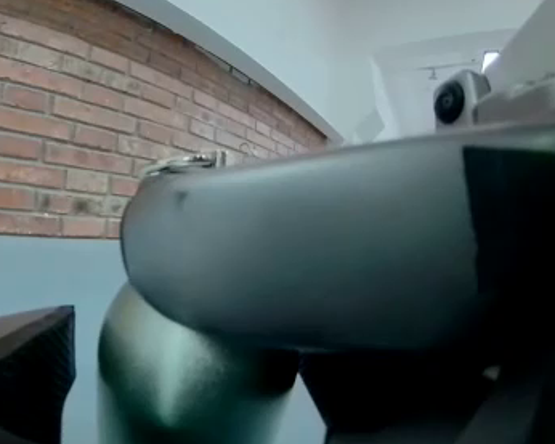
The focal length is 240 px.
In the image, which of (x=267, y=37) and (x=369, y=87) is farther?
(x=369, y=87)

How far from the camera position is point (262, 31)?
30.03 inches

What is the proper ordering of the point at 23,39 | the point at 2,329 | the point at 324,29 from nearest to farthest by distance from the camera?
the point at 2,329 → the point at 23,39 → the point at 324,29

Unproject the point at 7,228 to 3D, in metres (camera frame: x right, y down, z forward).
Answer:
(-0.537, 0.031, 0.293)

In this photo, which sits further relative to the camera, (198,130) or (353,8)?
(353,8)

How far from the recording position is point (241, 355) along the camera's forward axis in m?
0.080

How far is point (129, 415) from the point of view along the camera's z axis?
0.069 meters

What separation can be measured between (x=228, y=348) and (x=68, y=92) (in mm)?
626

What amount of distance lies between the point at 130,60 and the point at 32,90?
0.279m

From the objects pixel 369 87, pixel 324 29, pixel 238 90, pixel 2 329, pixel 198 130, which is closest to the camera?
pixel 2 329

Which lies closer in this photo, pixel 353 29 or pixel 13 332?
pixel 13 332

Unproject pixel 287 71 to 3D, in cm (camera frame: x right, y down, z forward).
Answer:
(7.6, -62.0, 92.5)

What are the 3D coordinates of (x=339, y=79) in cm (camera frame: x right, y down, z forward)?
(44.7, -90.1, 147.6)

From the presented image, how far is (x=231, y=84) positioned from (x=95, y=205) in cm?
67.1

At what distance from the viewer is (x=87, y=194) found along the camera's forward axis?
0.443 meters

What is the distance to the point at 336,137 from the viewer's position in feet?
5.063

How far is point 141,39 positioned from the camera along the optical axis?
19.34 inches

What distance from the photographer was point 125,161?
518mm

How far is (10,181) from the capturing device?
28.8cm

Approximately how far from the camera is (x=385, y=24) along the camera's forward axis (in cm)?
147.9

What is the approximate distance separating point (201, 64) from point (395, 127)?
2.407m

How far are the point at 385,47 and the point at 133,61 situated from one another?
5.687 feet

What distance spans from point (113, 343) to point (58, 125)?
0.563m
